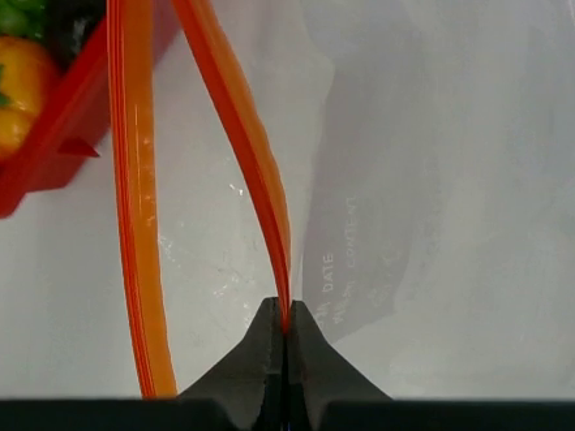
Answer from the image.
<question>Given 48 cm, is pixel 64,283 nearer the camera than that?</question>
<answer>yep</answer>
<question>Which sits in front relative to the camera, pixel 180,130 or pixel 562,375?</question>
<answer>pixel 562,375</answer>
<question>Would you say pixel 61,34 lies more than 20 cm from where the camera is?</question>
<answer>yep</answer>
<question>How far does the camera sit from pixel 374,55? No need to be exact.</question>
<answer>31 cm</answer>
